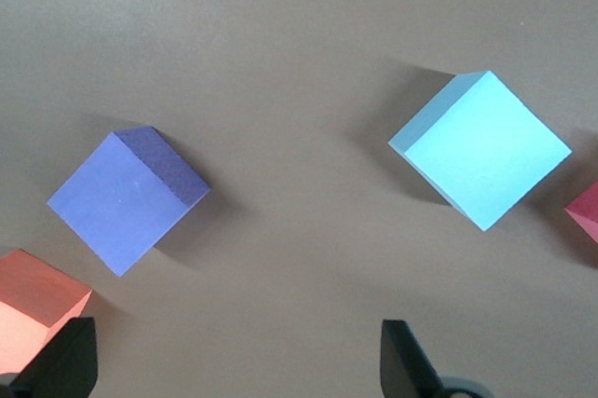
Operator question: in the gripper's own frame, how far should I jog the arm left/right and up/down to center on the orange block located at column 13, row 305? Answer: Left by 14.4 cm; down by 3.4 cm
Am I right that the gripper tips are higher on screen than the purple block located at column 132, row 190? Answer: No
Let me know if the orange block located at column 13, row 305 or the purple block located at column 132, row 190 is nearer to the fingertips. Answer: The purple block
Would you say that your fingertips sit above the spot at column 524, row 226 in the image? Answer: No
